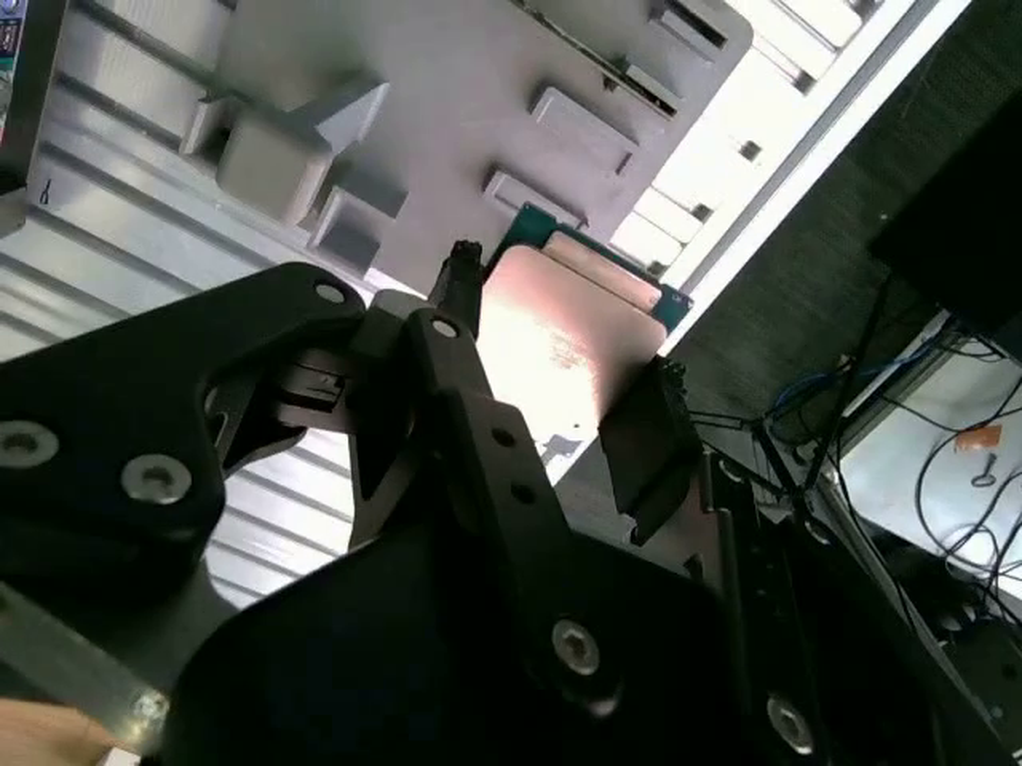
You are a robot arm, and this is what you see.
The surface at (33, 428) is 29.5 cm above the table.
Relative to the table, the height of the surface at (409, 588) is 29.7 cm.
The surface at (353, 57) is 0.0 cm above the table.
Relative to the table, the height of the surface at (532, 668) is 30.8 cm.
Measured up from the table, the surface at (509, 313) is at 21.5 cm.
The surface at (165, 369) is 27.9 cm above the table.
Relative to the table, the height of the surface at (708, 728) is 30.5 cm.
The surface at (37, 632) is 30.9 cm above the table.
